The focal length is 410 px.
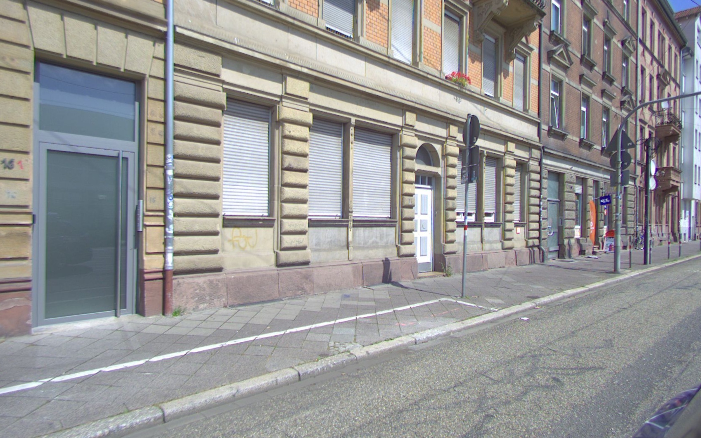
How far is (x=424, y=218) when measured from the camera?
1092 cm

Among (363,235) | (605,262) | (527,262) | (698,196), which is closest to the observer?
(363,235)

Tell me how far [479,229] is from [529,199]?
338 centimetres

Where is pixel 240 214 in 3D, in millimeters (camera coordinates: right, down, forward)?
(-1937, -81, 7128)

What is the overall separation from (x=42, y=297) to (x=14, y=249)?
2.38 ft

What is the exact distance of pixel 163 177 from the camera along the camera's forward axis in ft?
19.4

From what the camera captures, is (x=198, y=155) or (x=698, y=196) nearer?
(x=198, y=155)

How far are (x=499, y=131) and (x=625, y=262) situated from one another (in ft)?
23.4

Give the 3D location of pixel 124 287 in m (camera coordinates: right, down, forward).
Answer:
(-3.29, 0.96, 5.80)

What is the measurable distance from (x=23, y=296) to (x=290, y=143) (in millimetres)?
4478

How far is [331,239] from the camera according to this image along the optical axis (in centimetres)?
831

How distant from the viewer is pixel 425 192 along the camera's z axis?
1092 cm

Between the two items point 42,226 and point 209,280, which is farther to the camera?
point 209,280

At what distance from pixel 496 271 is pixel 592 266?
431cm

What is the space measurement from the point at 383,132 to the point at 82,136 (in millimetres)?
6207

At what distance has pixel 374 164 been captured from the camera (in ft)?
31.1

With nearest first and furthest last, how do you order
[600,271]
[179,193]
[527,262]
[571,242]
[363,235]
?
[179,193], [363,235], [600,271], [527,262], [571,242]

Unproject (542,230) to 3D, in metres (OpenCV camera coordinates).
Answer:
(6.80, 0.41, 14.98)

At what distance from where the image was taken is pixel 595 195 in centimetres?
1887

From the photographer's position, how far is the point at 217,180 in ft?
21.4

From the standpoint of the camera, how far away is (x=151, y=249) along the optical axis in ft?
19.0

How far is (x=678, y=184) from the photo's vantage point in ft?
94.7

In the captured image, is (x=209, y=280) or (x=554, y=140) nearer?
(x=209, y=280)
